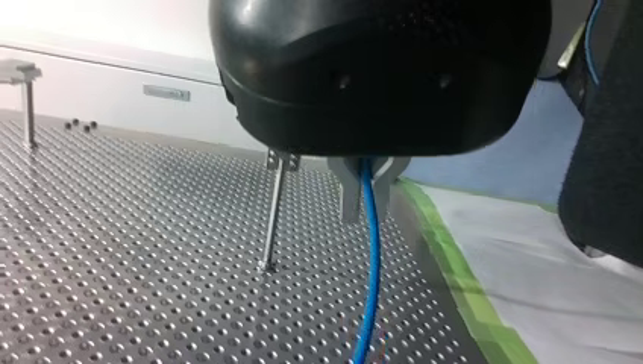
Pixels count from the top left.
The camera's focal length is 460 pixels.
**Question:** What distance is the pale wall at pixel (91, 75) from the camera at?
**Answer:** about 116.6 cm

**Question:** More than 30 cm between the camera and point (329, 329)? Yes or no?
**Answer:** yes

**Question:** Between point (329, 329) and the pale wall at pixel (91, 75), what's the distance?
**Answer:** about 106.1 cm

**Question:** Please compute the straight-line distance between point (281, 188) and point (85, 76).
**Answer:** about 96.5 cm

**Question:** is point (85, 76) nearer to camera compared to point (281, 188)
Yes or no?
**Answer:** no

